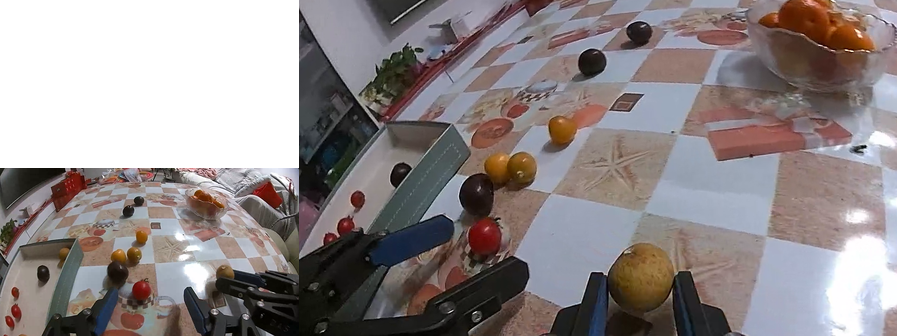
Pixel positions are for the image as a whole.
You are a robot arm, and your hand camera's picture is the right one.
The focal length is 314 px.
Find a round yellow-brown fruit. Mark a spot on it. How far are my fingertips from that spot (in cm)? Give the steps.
Where the fingertips would meet: pixel (640, 290), depth ≈ 12.9 cm
Round yellow-brown fruit: pixel (641, 283), depth ≈ 11.0 cm
Forward = object depth - fingertip depth = 11.0 - 12.9 = -1.9 cm
Right of the fingertips ≈ 0.0 cm
Down from the fingertips ≈ -0.8 cm
Distance = √(forward² + right² + down²) = √((-1.9)² + 0.0² + (-0.8)²) = 2.1 cm
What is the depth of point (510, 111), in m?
0.285
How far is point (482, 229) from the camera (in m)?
0.168
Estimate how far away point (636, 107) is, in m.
0.232
